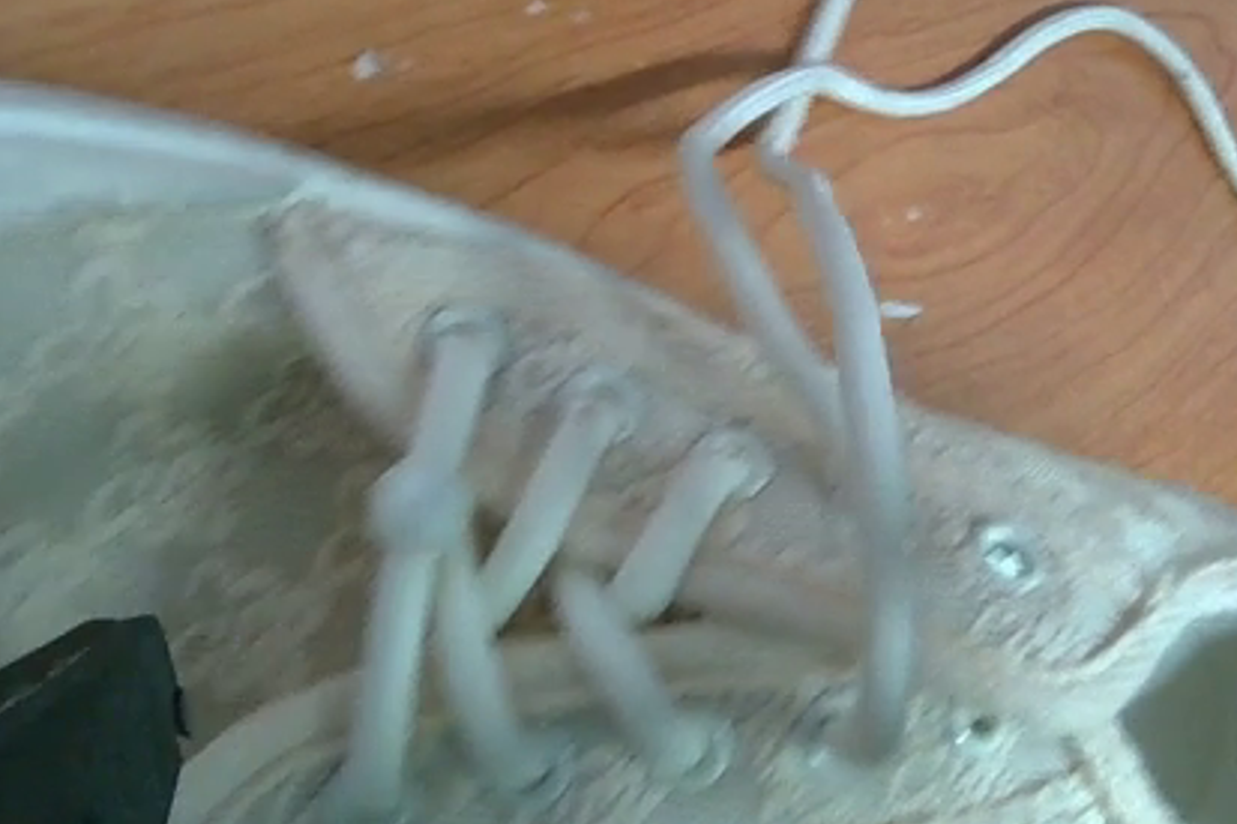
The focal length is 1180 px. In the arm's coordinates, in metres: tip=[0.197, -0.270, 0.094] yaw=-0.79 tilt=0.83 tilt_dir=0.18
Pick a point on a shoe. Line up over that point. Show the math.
Shoe: at (624, 651)
Going straight down, the gripper lands at: (597, 668)
Error right in the image ≈ 0.003 m
Error up in the image ≈ 0.001 m
Image right, in the arm's axes = (cos(yaw), sin(yaw)) = (cos(-0.79), sin(-0.79)) = (0.704, -0.710)
Image up, in the arm's axes = (-sin(yaw), cos(yaw)) = (0.710, 0.704)
Move = error right × image right + error up × image up = 0.003 × (0.704, -0.710) + 0.001 × (0.710, 0.704) = (0.003, -0.001) m
New position = tip + move = (0.197, -0.270) + (0.003, -0.001) = (0.200, -0.271) m
Length of the move = √(0.003² + (-0.001)²) = 0.003 m
Lined up already (within 0.02 m)? 0.003 < 0.02, so yes
